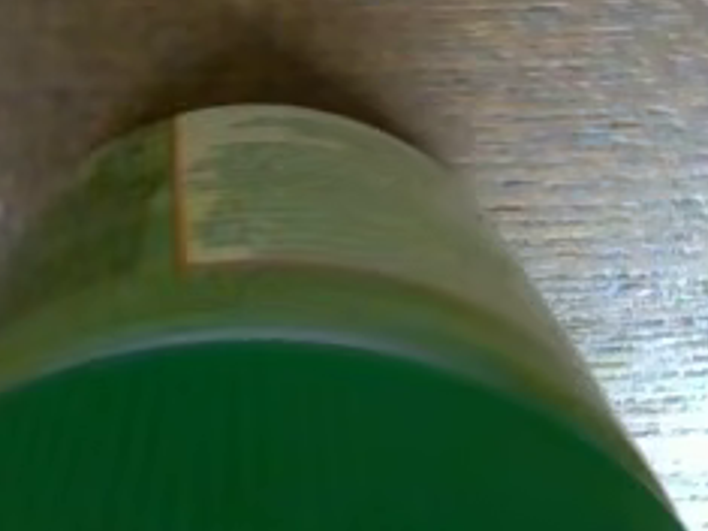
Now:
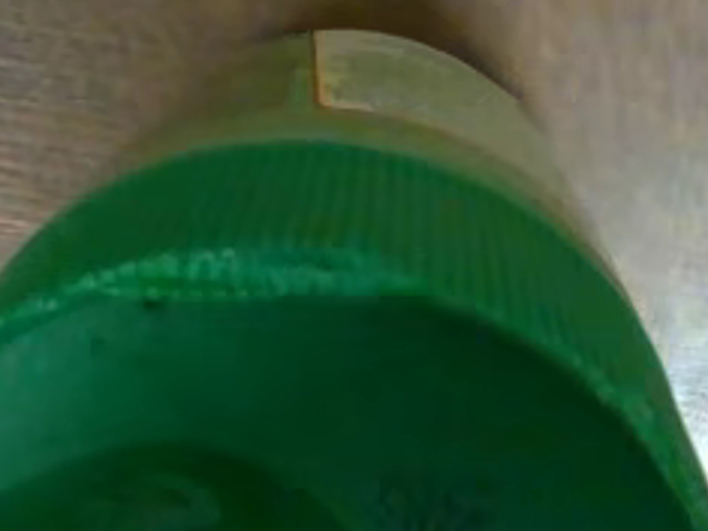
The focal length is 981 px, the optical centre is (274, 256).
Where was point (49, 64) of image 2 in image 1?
out of view
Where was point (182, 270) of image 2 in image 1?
moved
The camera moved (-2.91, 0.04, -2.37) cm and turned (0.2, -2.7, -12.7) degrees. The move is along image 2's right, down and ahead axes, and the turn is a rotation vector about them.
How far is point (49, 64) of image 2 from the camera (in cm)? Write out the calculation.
Same point in image 1: out of view, so can't triangulate
Depth: about 14.3 cm
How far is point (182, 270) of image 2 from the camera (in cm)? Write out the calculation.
Same point in image 1: it moved, so can't triangulate
Depth: about 6.1 cm
